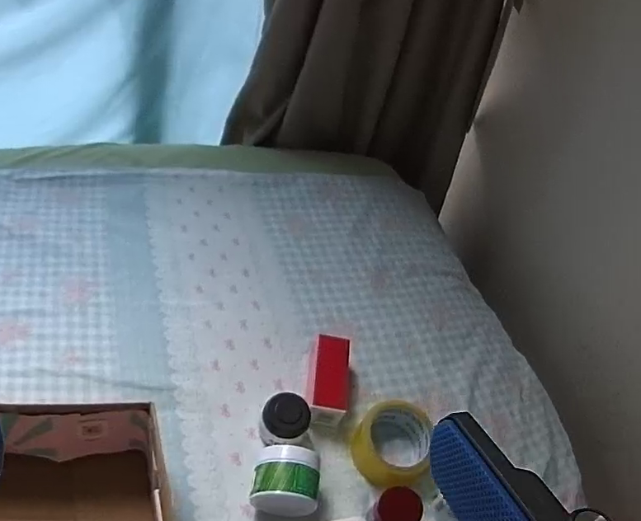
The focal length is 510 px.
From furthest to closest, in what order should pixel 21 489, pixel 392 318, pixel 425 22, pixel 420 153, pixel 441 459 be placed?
1. pixel 420 153
2. pixel 425 22
3. pixel 392 318
4. pixel 21 489
5. pixel 441 459

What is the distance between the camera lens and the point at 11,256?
607 millimetres

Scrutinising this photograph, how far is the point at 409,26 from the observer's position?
0.907m

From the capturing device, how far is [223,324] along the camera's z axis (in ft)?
2.089

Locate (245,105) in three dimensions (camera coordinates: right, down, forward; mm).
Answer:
(-139, -304, 951)

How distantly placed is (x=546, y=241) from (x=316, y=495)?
25.24 inches

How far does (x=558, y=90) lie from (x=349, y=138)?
44.5cm

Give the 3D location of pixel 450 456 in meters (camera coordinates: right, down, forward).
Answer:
(0.031, 0.043, 0.107)

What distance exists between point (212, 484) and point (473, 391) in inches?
14.49

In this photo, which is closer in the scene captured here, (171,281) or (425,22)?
(171,281)

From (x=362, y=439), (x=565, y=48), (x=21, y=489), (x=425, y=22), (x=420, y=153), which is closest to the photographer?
(x=21, y=489)

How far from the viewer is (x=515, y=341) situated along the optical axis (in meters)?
0.944

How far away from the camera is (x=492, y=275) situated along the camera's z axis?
101.3cm

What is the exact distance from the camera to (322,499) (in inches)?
20.08

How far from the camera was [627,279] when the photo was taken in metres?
0.705

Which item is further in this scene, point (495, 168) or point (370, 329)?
point (495, 168)

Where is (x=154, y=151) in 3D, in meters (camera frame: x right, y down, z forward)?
(-0.291, -0.198, 0.859)

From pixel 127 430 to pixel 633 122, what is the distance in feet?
2.683

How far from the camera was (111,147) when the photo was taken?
32.97 inches

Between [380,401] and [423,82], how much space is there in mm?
674

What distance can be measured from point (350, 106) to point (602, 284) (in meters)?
0.583

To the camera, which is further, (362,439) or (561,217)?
(561,217)

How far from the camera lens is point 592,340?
2.522ft
